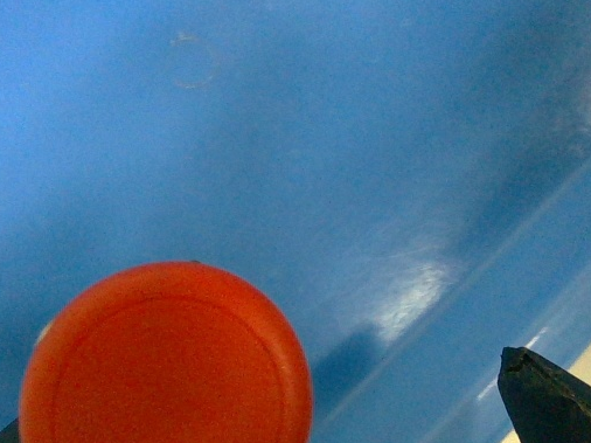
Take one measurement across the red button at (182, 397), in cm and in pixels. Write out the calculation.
True size ≈ 3.6 cm
Edges: (21, 397), (311, 397)
Size in the image = 311 − 21 = 290 px
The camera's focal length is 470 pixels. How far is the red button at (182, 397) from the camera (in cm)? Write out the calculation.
Depth = focal length × true size / size in the image = 470 × 3.6 / 290 = 5.8 cm
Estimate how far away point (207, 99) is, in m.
0.14
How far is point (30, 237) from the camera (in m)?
0.13
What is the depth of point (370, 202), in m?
0.14
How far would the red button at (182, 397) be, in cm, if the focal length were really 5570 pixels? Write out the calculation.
Depth = focal length × true size / size in the image = 5570 × 3.6 / 290 = 69.1 cm
